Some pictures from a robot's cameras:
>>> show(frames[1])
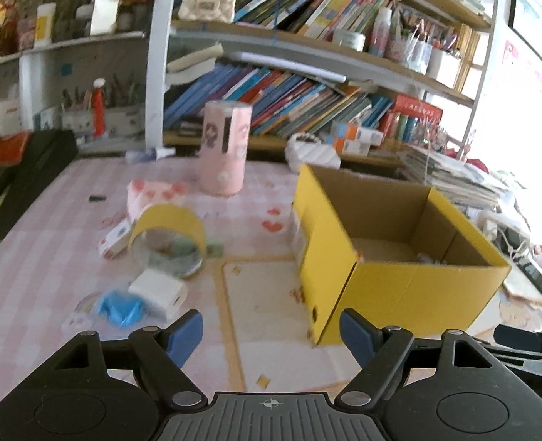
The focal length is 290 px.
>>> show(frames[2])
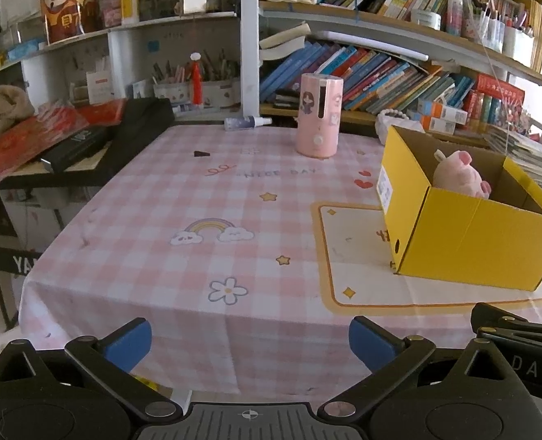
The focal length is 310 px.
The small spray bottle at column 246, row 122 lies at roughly 726mm from the camera.
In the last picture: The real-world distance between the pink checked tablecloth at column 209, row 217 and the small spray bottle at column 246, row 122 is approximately 391mm.
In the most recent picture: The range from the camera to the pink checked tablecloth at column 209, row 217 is 417mm.
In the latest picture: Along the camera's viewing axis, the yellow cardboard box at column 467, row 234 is 288mm out.
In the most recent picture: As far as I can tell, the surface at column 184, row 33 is 890mm from the camera.
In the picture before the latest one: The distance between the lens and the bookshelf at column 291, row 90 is 714mm.
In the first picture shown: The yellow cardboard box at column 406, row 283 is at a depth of 239mm.
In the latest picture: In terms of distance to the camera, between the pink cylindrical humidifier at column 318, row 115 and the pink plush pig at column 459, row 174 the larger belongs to the pink cylindrical humidifier.
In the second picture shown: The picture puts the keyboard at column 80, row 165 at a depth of 546mm.
